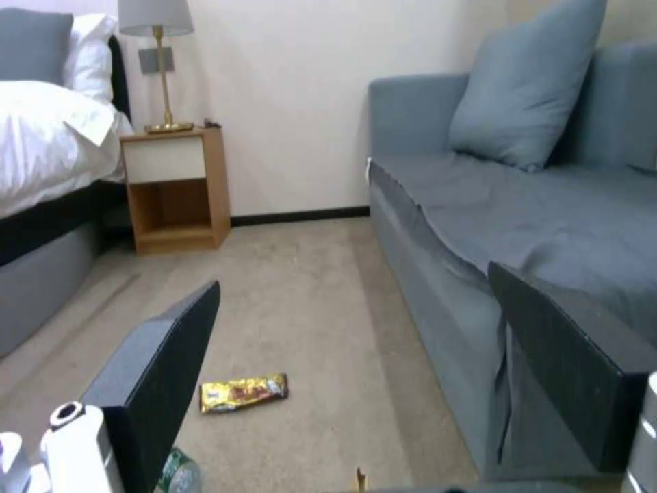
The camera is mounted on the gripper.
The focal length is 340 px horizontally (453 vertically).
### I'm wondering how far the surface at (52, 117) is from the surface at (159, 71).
66 centimeters

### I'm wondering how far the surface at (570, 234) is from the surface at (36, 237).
151 centimeters

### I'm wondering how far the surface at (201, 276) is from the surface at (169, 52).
97 centimeters

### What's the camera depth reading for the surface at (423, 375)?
82 centimeters

